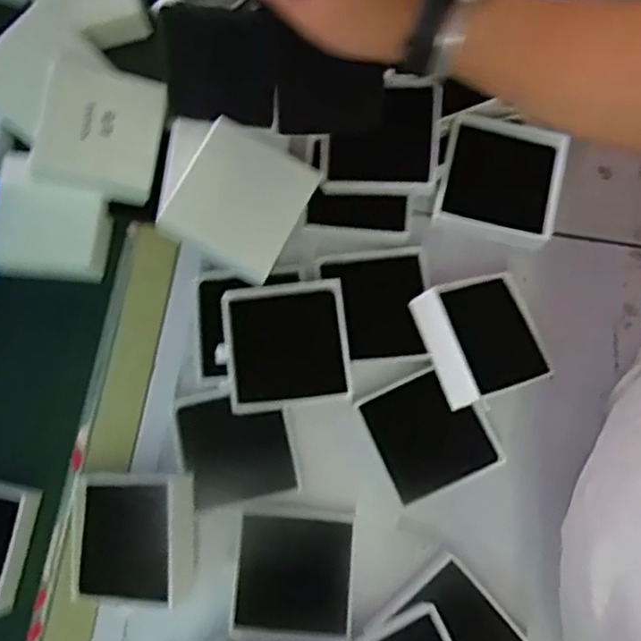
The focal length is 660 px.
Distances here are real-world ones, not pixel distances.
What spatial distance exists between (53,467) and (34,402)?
0.204 feet

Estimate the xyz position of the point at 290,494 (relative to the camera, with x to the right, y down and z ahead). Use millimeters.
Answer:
(-23, 132, 505)

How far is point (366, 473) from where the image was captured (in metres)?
0.512

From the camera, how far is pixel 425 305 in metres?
0.496

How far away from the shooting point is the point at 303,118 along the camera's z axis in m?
0.517

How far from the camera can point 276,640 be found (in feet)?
1.598

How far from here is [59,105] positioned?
1.684ft

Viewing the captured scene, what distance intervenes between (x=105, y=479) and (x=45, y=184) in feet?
0.794

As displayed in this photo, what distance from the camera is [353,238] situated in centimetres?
53.7

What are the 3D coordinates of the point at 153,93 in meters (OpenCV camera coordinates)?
(-0.138, -0.187, 0.538)

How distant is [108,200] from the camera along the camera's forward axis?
0.546 metres

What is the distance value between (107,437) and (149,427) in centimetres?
3.3

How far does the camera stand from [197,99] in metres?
0.534

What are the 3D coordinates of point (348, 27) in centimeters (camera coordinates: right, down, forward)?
(1.7, -17.7, 39.4)

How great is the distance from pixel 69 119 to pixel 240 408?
26.6 centimetres

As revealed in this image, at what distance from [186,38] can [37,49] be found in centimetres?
15.1

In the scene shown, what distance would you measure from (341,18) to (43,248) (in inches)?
12.22

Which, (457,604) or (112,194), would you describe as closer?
(457,604)

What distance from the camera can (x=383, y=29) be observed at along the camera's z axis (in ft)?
1.291

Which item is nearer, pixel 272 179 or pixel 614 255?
pixel 272 179

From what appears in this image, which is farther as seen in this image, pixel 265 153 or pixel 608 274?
pixel 608 274
